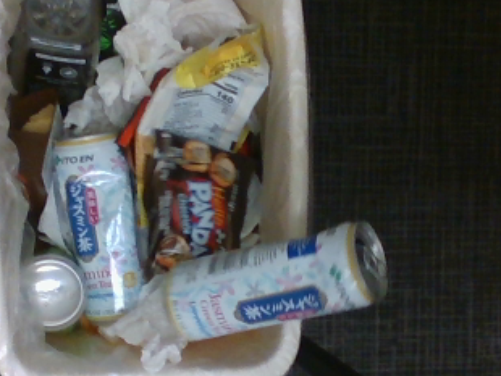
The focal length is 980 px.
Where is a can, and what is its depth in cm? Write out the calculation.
Location: (92, 173)
Opposite edges: (88, 138), (110, 319)
Apparent size = sqrt((110 - 88)^2 + (319 - 138)^2) = 182 px
Actual size ≈ 13.8 cm
Depth = focal length * actual size / apparent size = 980 * 13.8 / 182 = 74.3 cm
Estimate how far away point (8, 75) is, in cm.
74.2
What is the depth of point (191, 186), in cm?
73.2
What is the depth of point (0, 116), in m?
0.675
